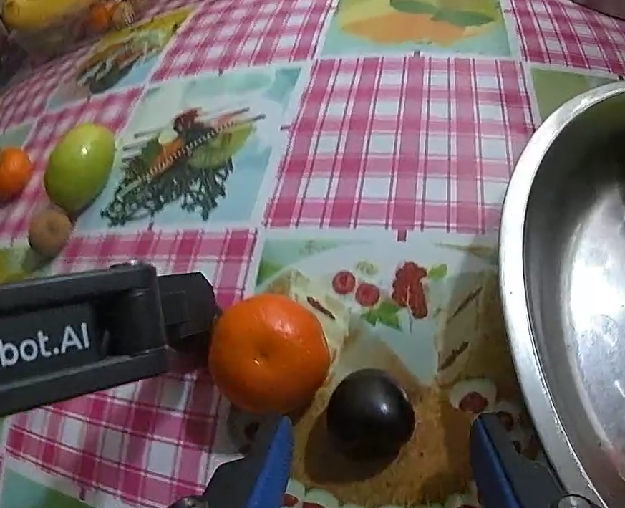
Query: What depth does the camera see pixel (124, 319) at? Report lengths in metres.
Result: 0.076 metres
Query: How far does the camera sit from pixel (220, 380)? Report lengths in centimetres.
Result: 13.4 centimetres
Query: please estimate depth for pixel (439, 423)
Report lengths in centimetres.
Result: 13.4 centimetres
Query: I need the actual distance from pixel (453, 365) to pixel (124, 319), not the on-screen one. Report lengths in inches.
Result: 4.4 inches
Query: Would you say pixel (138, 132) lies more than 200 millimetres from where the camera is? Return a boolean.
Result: True
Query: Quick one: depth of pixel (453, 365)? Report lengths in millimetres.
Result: 143 millimetres
